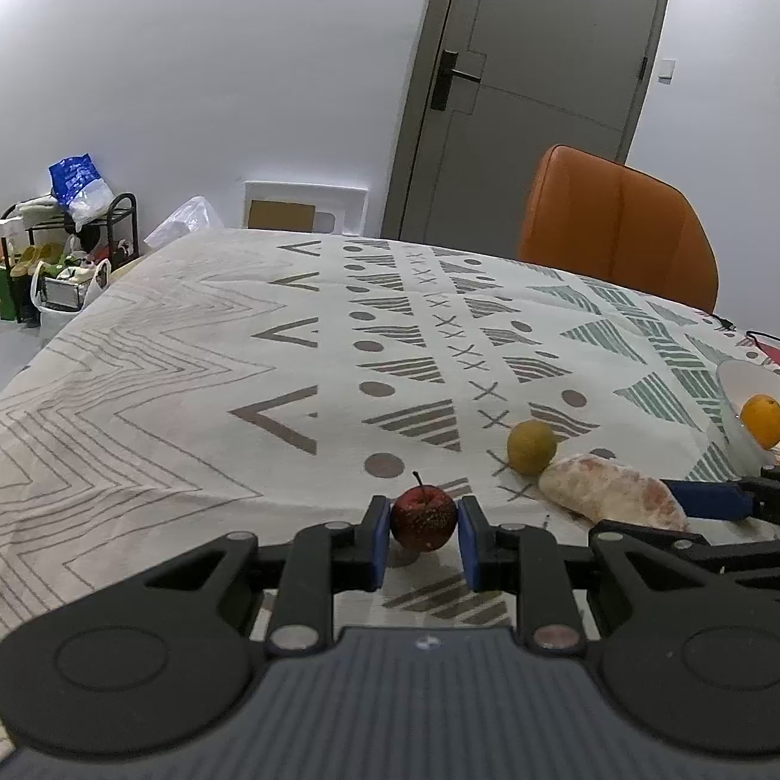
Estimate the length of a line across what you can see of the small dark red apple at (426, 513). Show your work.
Real size ≈ 2.4 cm
Edge pixels: (404, 548), (441, 490)
Size in the image = √((441 - 404)² + (548 - 490)²) = 69 px
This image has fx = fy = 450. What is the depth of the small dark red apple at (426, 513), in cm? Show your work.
Depth = focal length · real size / size in the image = 450 · 2.4 / 69 = 15.7 cm
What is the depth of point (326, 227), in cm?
155.0
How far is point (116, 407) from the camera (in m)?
0.19
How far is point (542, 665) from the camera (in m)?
0.05
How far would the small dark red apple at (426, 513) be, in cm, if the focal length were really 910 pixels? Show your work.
Depth = focal length · real size / size in the image = 910 · 2.4 / 69 = 31.7 cm
